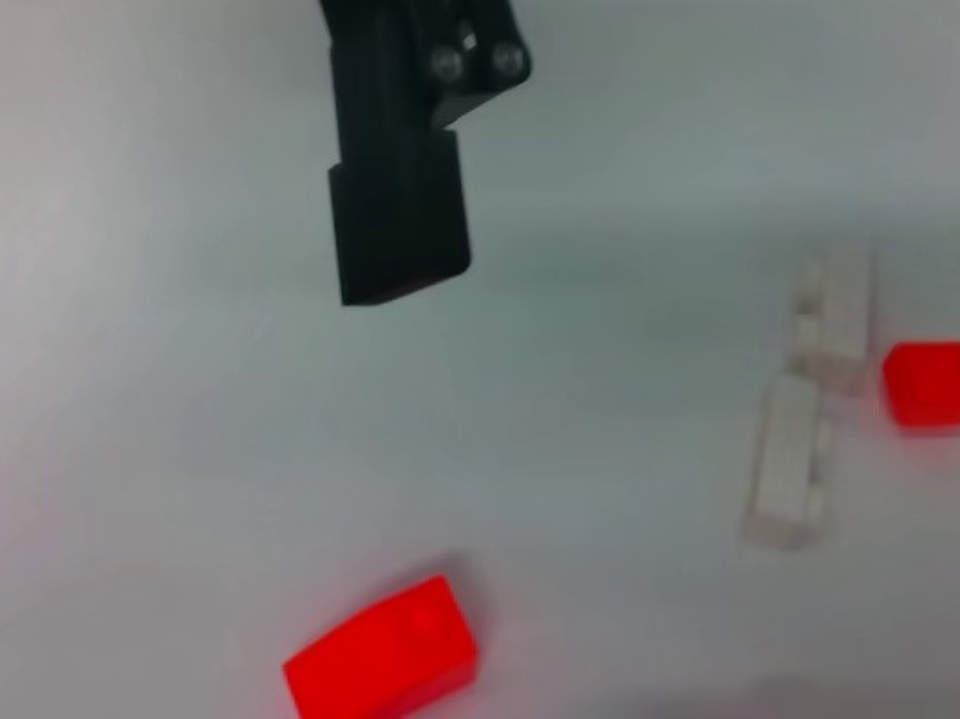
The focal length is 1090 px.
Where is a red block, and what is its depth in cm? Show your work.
Location: (935, 398)
Opposite edges: (931, 344), (936, 436)
Span in the image = √((936 − 931)² + (436 − 344)²) = 92 px
True span ≈ 1.9 cm
Distance = focal length × true span ÷ span in the image = 1090 × 1.9 ÷ 92 = 22.5 cm
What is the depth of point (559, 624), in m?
0.205
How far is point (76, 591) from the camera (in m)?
0.202
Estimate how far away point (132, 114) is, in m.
0.266
